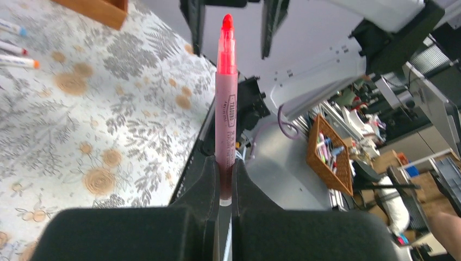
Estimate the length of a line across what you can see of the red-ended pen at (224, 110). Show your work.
Real span ~ 1.0 cm
Opposite edges: (216, 110), (236, 110)
Span in the image = 236 - 216 = 20 px
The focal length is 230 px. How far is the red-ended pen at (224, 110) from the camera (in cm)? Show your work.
Depth = focal length * real span / span in the image = 230 * 1.0 / 20 = 11.5 cm
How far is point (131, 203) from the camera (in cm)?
34.5
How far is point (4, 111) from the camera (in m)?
0.30
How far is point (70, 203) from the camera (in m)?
0.29
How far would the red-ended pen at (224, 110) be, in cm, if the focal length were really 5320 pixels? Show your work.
Depth = focal length * real span / span in the image = 5320 * 1.0 / 20 = 266.0 cm
